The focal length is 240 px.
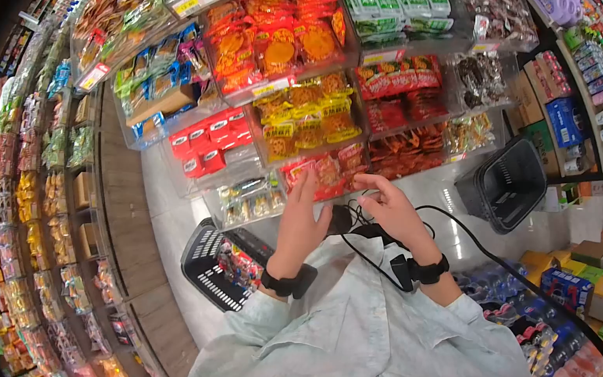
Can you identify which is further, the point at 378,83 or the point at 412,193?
the point at 412,193

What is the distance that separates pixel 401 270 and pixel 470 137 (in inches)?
27.05

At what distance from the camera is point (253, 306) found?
376 mm

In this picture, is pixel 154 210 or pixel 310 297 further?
pixel 154 210

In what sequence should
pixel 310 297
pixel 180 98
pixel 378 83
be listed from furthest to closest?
1. pixel 378 83
2. pixel 180 98
3. pixel 310 297

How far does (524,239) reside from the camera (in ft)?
4.05

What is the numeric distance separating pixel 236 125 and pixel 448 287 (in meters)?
0.67

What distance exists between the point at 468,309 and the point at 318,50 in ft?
1.92

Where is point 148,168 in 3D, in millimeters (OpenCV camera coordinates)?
(-1200, -163, 1592)

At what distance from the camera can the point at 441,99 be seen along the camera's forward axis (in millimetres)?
662

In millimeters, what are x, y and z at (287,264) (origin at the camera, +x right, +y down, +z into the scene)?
(-25, 127, 391)

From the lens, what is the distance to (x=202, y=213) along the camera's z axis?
169.2cm

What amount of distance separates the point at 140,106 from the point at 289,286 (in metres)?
0.55

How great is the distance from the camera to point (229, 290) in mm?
1217

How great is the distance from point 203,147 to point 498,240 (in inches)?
74.84

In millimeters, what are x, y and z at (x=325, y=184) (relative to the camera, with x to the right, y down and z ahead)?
(79, -13, 789)

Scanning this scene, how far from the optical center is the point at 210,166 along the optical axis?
2.469 ft

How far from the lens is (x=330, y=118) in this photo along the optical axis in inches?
26.71

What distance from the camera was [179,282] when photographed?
1.53 metres

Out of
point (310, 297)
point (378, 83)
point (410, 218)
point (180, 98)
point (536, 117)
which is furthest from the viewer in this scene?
point (536, 117)

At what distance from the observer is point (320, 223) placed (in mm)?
416

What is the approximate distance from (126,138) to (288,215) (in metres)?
0.47

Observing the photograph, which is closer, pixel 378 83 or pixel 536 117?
pixel 378 83
